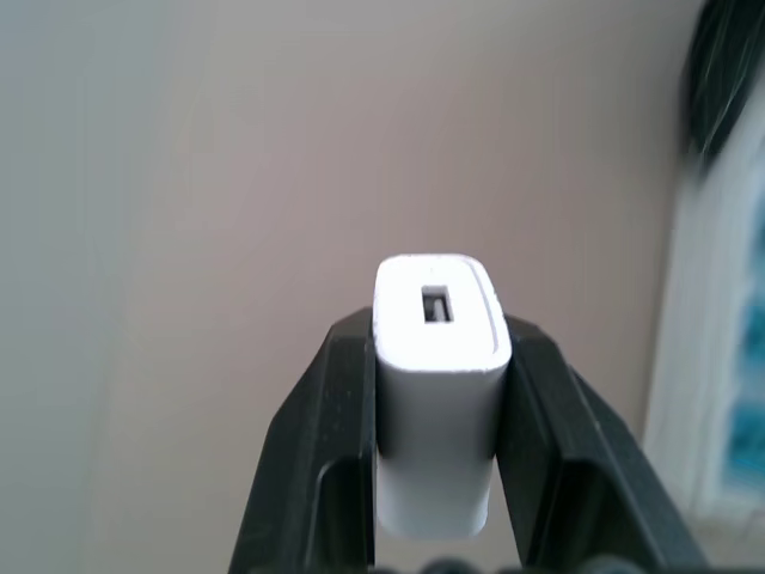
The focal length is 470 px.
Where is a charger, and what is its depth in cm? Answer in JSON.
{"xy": [439, 396], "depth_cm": 7.5}
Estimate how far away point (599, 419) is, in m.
0.064
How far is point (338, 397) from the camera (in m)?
0.067
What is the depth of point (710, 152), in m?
0.204
